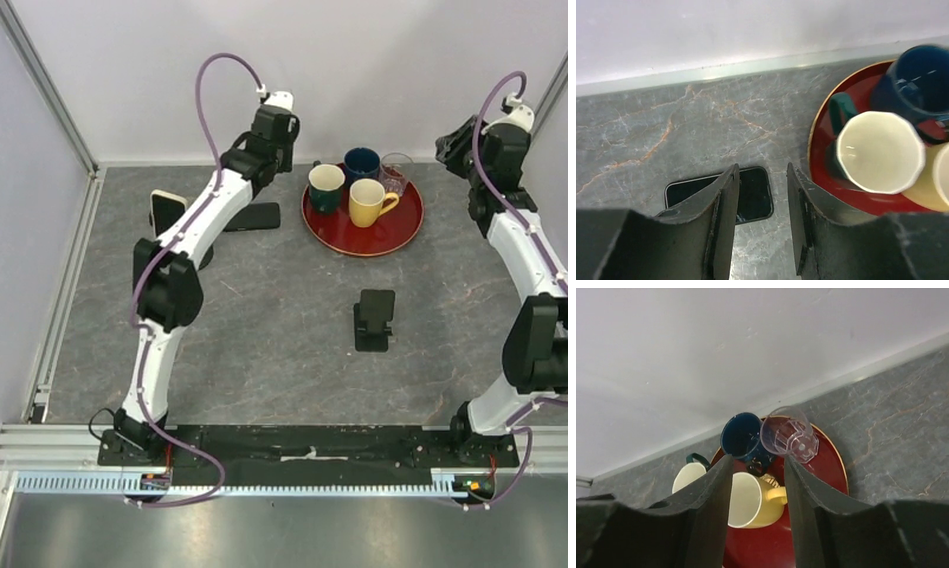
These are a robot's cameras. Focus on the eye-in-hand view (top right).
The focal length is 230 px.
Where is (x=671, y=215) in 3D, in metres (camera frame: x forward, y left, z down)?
(0.070, 0.029, 0.023)

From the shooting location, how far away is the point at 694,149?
0.349 meters

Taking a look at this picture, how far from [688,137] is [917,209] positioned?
35.1 centimetres

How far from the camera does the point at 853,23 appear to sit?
326 mm

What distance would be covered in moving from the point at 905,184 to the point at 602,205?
40.0cm

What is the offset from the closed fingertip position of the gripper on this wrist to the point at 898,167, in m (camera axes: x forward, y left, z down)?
(0.072, -0.131, 0.008)

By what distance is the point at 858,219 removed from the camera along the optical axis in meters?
0.064

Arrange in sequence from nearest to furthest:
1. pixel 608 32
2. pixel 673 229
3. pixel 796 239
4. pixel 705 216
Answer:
pixel 673 229 → pixel 705 216 → pixel 796 239 → pixel 608 32

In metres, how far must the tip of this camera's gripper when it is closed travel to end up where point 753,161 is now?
0.194

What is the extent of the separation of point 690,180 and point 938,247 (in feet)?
1.075

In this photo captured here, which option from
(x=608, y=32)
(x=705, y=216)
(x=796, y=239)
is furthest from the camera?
(x=608, y=32)

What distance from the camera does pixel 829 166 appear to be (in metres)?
0.276

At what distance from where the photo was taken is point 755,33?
32.1 centimetres

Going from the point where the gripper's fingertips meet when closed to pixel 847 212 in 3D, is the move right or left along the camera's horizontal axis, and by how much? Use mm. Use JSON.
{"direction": "right", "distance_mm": 28}

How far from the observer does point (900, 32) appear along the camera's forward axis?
1.192 feet

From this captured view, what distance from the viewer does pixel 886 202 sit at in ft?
1.060

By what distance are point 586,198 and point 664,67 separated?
0.232 metres

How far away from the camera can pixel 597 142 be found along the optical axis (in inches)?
14.01

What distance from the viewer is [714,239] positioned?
78 mm

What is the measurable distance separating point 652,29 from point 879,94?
1.018 ft

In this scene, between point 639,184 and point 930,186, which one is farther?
point 639,184

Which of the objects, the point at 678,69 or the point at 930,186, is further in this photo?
the point at 678,69

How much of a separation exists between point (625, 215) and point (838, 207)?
2.57 inches

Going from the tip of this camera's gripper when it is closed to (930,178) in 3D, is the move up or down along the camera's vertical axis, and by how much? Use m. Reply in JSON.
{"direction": "down", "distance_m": 0.020}

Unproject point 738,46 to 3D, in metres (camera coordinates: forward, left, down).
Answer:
(0.345, 0.042, -0.143)

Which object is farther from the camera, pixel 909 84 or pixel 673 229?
pixel 909 84

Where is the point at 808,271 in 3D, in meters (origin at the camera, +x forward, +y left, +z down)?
(0.081, -0.015, 0.047)
